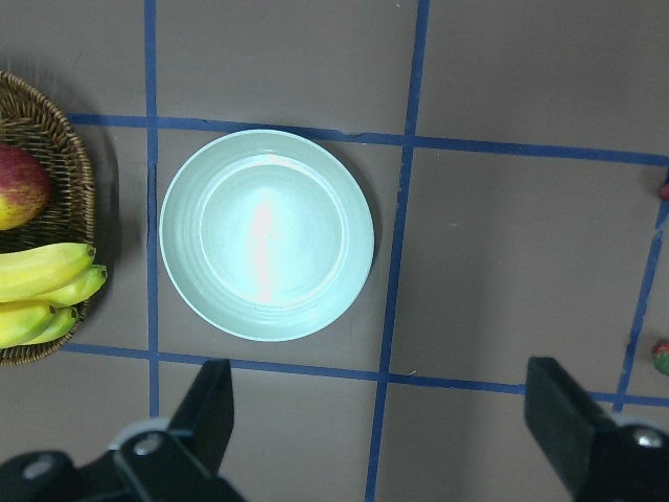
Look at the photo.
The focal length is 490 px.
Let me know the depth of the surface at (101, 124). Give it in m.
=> 0.458 metres
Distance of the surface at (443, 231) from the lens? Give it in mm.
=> 463 millimetres
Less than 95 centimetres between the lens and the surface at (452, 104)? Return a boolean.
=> True
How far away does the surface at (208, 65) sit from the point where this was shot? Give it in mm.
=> 441 millimetres
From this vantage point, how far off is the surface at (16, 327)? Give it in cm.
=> 41.4 centimetres
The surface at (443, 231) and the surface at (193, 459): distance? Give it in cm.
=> 39.0 centimetres
